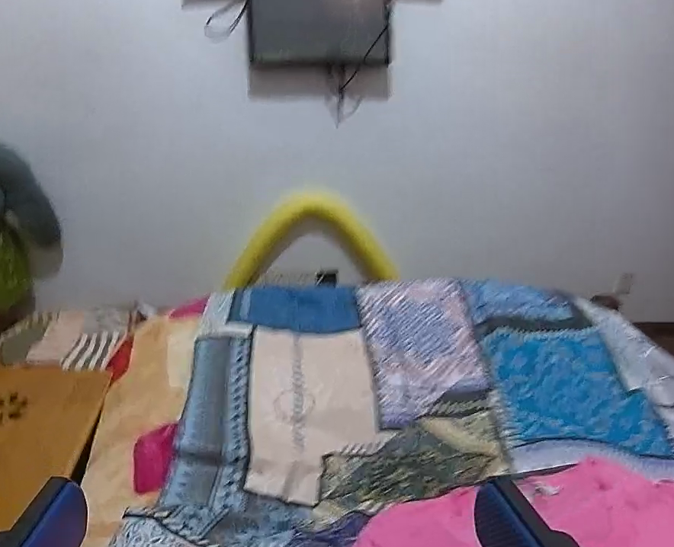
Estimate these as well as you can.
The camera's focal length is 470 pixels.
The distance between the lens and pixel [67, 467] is 48.0 cm.
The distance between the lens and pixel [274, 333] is 68.3 cm.
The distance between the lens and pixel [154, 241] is 145.1 cm.
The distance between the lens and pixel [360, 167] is 143.3 cm.
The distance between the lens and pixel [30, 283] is 139.1 cm.
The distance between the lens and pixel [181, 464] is 46.2 cm.
